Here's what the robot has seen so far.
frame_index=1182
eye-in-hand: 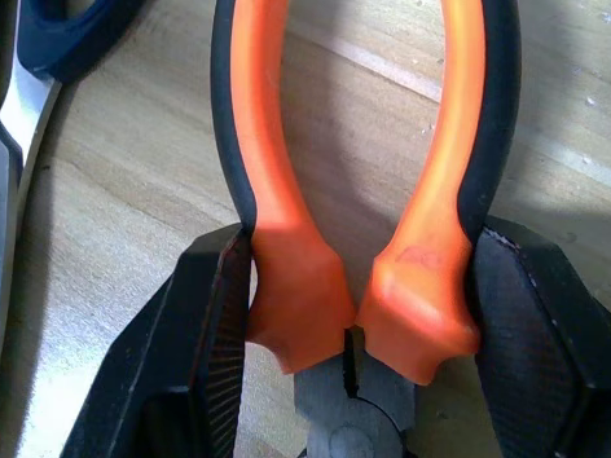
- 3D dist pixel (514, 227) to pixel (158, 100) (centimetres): 9
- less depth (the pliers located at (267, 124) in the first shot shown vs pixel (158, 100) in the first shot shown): pliers located at (267, 124) in the first shot shown
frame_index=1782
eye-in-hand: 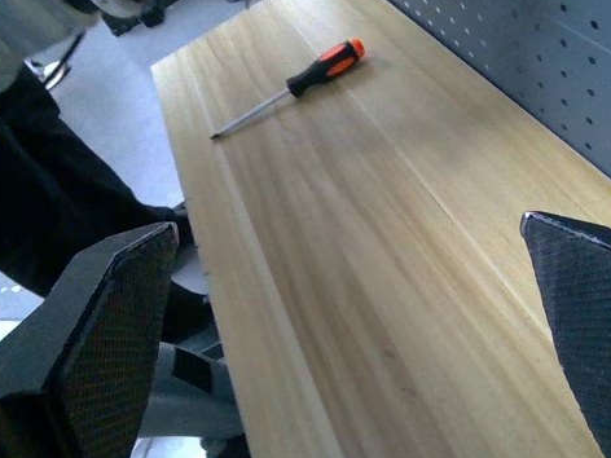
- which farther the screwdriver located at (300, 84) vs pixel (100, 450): screwdriver located at (300, 84)
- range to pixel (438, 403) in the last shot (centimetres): 30
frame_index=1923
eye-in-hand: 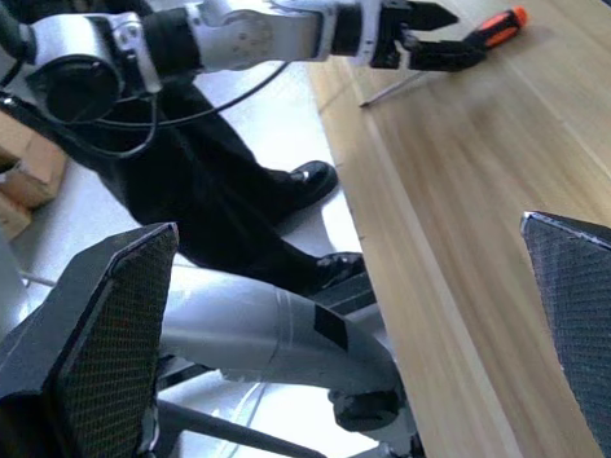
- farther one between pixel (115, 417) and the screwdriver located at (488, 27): screwdriver located at (488, 27)
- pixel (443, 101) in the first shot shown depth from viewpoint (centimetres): 9
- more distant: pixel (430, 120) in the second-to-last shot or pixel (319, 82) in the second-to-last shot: pixel (319, 82) in the second-to-last shot
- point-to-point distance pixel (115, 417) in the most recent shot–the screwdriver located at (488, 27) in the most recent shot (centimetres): 51
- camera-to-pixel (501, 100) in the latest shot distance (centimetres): 46
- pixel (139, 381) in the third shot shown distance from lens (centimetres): 8
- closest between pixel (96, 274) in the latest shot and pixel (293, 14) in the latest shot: pixel (96, 274) in the latest shot
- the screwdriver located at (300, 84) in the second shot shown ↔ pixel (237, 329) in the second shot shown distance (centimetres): 26
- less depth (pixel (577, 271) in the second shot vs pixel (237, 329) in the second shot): pixel (577, 271) in the second shot
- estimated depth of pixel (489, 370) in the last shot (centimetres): 34
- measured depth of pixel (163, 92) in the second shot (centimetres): 64
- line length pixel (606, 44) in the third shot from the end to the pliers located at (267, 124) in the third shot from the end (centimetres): 7
